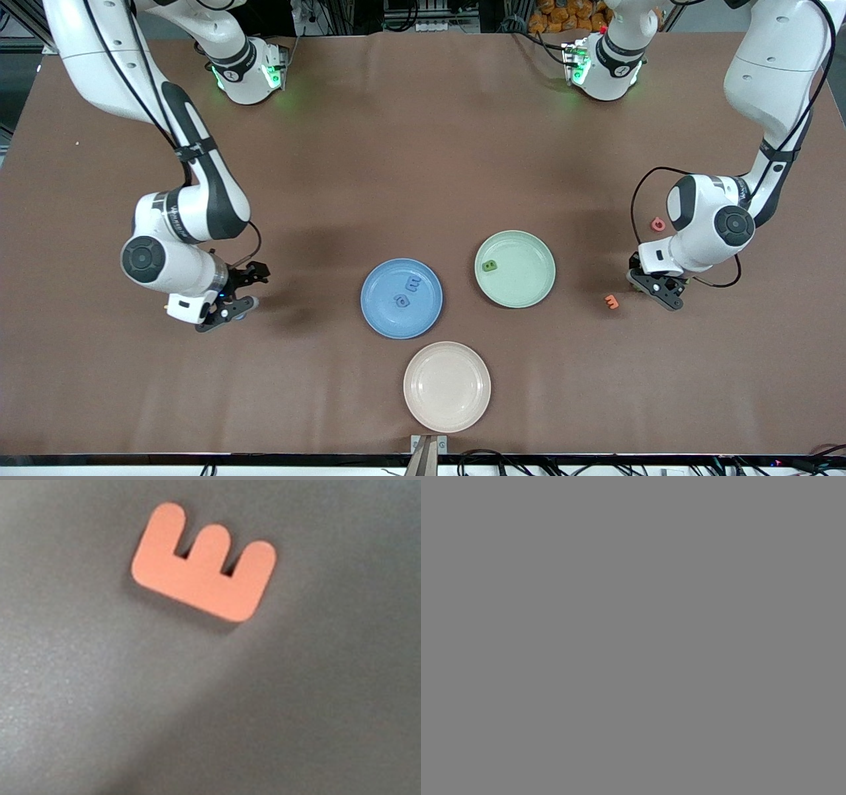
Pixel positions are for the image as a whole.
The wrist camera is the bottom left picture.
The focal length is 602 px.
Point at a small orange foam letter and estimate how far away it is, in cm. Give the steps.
Location: (203, 562)
Edge pixels: (142, 538), (263, 589)
Size in the image = √((263 - 142)² + (589 - 538)²) = 131 px
True size ≈ 3.1 cm
Distance from the camera = focal length · true size / size in the image = 602 · 3.1 / 131 = 14.2 cm
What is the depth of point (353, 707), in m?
0.15
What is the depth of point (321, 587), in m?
0.15
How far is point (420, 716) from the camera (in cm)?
15.2
